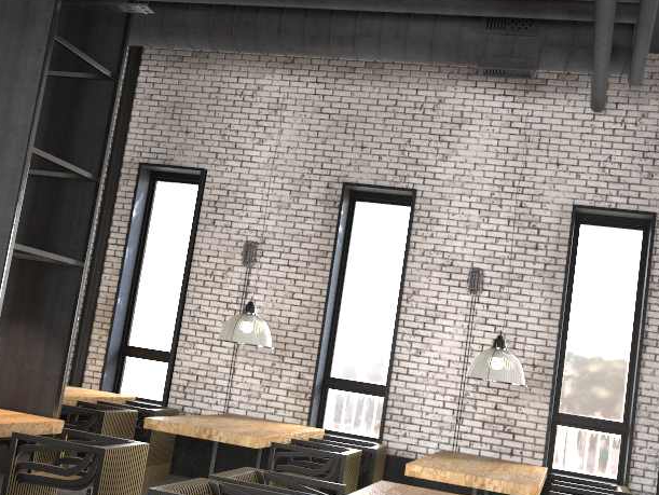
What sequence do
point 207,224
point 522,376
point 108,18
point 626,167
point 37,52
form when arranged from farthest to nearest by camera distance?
point 207,224 → point 626,167 → point 522,376 → point 108,18 → point 37,52

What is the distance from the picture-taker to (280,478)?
19.1ft

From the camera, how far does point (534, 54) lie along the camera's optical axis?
8415 millimetres

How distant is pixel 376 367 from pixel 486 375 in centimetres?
239

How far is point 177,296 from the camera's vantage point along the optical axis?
10927mm

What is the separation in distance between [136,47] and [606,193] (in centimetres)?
557

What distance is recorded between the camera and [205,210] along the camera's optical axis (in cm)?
1067

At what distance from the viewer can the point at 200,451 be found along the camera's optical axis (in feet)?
33.5

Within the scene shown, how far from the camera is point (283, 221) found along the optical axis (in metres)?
10.4

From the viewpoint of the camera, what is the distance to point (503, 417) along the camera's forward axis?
9.55 meters

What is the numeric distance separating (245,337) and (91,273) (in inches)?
118

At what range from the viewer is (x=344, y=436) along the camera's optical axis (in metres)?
10.1

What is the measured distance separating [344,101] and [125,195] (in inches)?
108

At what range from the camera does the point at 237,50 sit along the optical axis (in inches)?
368

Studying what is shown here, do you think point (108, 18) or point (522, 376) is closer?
point (108, 18)

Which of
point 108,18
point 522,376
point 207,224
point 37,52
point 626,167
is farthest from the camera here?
point 207,224

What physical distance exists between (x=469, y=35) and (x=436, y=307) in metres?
2.87

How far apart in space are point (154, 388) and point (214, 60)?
3796mm

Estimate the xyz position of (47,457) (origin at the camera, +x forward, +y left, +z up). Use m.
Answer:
(8.59, 2.53, -1.89)

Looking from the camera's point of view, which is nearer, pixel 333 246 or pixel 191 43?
pixel 191 43

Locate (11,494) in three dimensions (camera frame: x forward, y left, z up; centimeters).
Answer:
(590, 196, -152)

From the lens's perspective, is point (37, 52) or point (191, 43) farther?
point (191, 43)

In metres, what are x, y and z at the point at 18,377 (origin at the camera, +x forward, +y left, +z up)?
(6.85, 2.23, -0.94)
